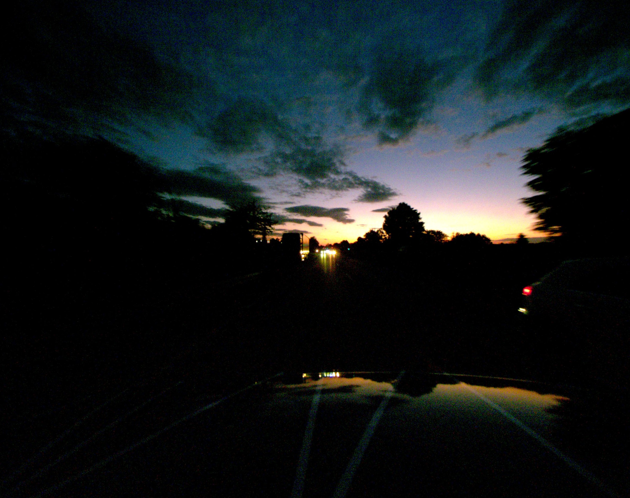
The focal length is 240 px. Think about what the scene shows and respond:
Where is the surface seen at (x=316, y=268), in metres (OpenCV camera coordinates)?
(0.14, 1.75, 21.47)

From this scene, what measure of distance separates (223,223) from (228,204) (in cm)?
332

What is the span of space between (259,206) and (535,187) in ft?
121

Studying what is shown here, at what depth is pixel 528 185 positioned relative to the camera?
1995 cm

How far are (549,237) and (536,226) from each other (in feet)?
6.32

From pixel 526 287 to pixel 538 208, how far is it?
2495 cm

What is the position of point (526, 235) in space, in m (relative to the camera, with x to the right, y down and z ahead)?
(30.56, -1.96, 33.06)

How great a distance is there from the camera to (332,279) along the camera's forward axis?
42.7ft

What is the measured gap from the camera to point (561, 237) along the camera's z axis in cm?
2003

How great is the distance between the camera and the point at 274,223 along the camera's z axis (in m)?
43.3

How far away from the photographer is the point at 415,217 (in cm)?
5802

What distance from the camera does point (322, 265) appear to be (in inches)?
936

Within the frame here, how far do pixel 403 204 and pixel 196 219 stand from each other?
49249 mm

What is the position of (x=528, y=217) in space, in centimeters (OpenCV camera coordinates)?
(2001, -294, 2147)

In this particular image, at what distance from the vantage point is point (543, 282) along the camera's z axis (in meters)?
3.00

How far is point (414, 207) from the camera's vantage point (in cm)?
6089

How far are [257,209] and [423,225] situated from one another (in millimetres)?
44014

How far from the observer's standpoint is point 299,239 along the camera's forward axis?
2999 centimetres
